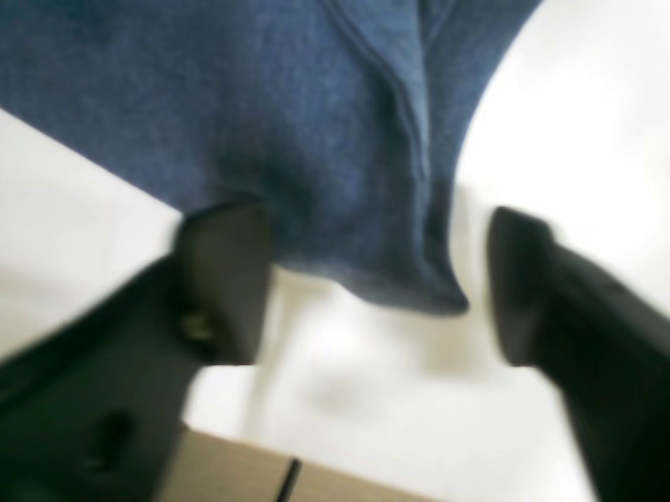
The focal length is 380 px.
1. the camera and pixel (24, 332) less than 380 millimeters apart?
yes
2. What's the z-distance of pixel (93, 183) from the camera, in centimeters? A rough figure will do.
about 17 centimeters
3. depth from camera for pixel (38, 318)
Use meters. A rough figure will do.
about 0.20 meters
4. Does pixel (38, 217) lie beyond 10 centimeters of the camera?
yes
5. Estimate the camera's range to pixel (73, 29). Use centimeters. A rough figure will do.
about 15 centimeters
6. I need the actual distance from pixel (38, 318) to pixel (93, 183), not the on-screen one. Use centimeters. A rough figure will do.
about 8 centimeters
